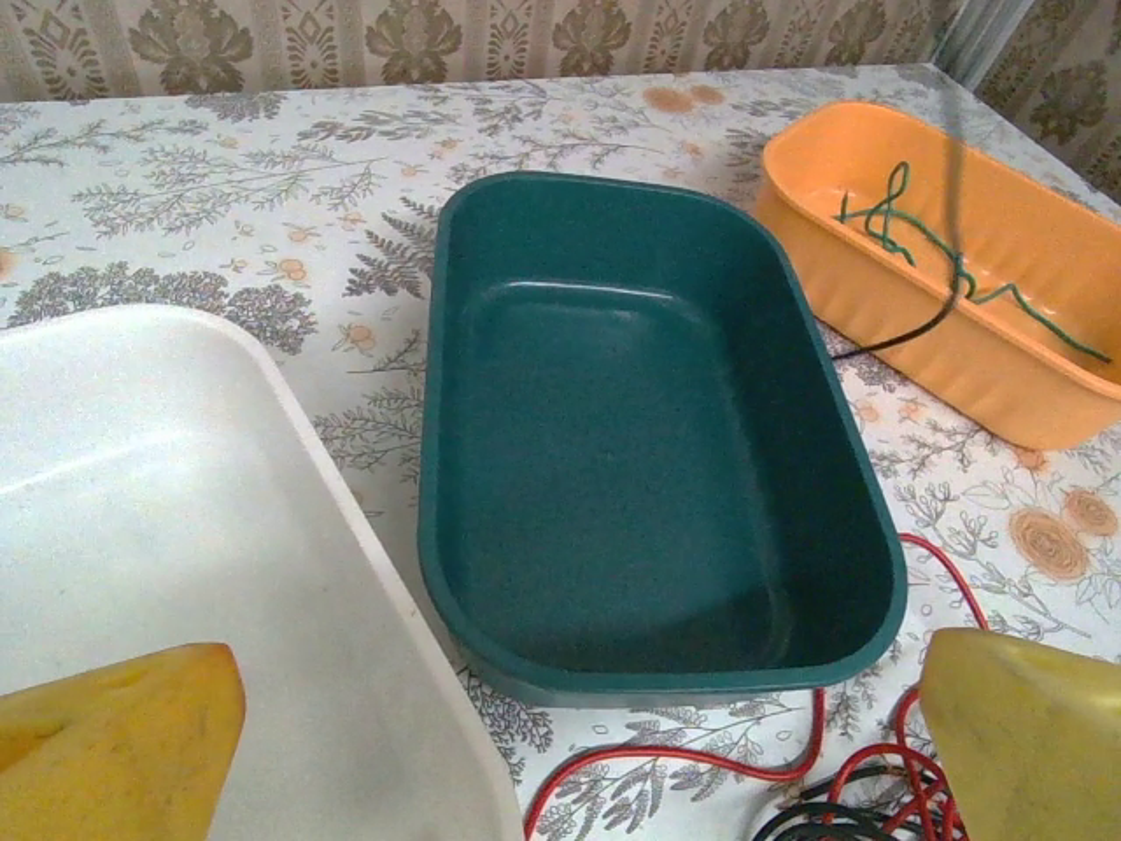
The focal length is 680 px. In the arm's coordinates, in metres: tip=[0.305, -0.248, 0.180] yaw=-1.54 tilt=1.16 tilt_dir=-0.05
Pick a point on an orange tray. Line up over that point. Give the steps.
Orange tray: at (981, 377)
Spot straight below the gripper: (504, 808)
Offset right in the picture ≈ 0.236 m
Offset up in the picture ≈ 0.207 m
Picture right, in the arm's axes = (cos(yaw), sin(yaw)) = (cos(-1.54), sin(-1.54)) = (0.031, -1.000)
Picture up, in the arm's axes = (-sin(yaw), cos(yaw)) = (1.000, 0.031)
Move = offset right × picture right + offset up × picture up = 0.236 × (0.031, -1.000) + 0.207 × (1.000, 0.031) = (0.214, -0.230) m
Target = tip + move = (0.305, -0.248) + (0.214, -0.230) = (0.519, -0.478) m
Distance to move = √(0.214² + (-0.230)²) = 0.314 m
Lined up already (within 0.02 m)? 0.314 ≥ 0.02, so no
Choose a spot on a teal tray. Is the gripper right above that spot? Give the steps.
Teal tray: at (438, 351)
Spot straight below the gripper: (504, 808)
Offset right in the picture ≈ -0.033 m
Offset up in the picture ≈ 0.145 m
Picture right, in the arm's axes = (cos(yaw), sin(yaw)) = (cos(-1.54), sin(-1.54)) = (0.031, -1.000)
Picture up, in the arm's axes = (-sin(yaw), cos(yaw)) = (1.000, 0.031)
Move = offset right × picture right + offset up × picture up = -0.033 × (0.031, -1.000) + 0.145 × (1.000, 0.031) = (0.144, 0.037) m
Target = tip + move = (0.305, -0.248) + (0.144, 0.037) = (0.449, -0.211) m
Distance to move = √(0.144² + 0.037²) = 0.149 m
Lined up (within 0.02 m)? 0.149 ≥ 0.02, so no
